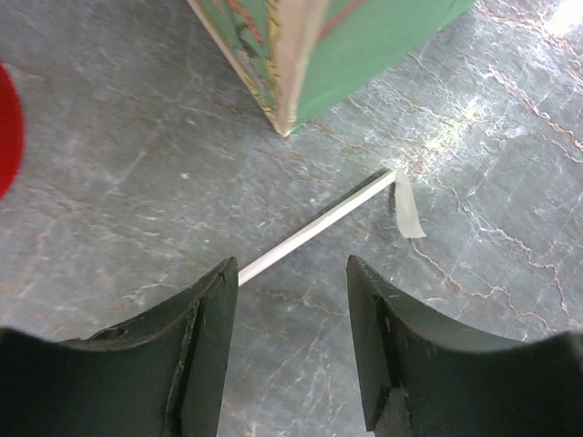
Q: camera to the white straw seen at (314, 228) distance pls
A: Approximately 181mm.
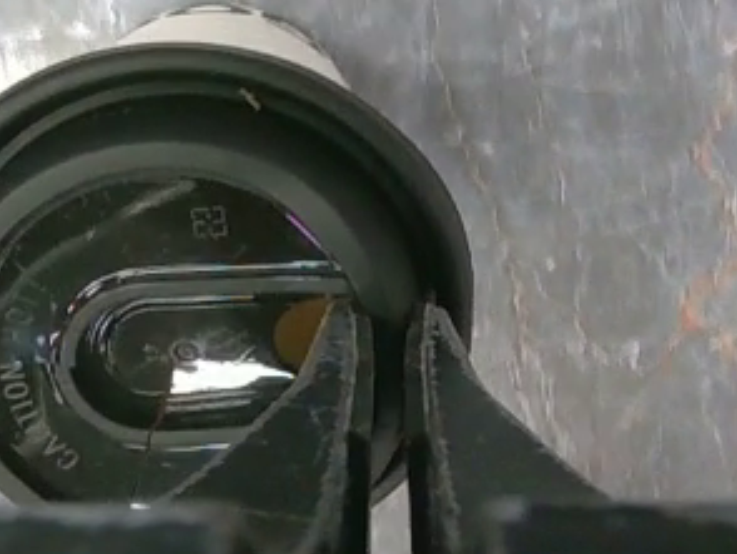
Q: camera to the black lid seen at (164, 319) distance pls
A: Approximately 151mm.
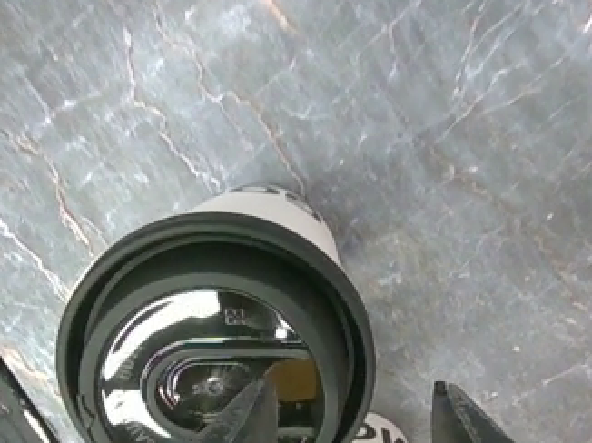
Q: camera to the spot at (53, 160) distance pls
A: Approximately 309mm.
